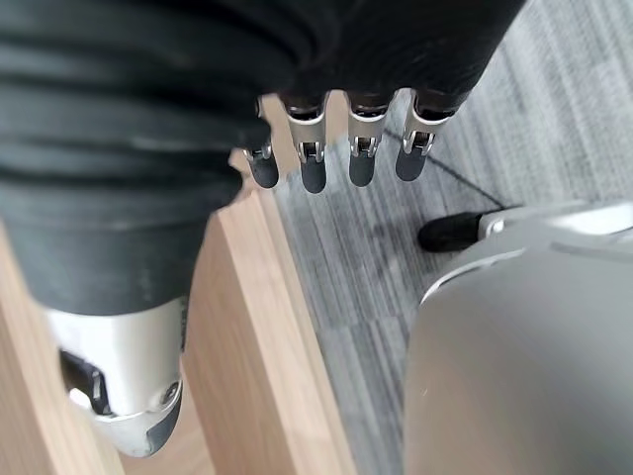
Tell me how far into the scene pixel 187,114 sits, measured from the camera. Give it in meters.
0.046m
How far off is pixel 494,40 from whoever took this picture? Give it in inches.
2.8in
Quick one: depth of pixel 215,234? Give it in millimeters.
689mm
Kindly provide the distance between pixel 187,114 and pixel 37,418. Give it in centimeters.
43.1cm
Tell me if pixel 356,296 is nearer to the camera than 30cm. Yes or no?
No
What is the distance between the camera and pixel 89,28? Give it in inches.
1.4in
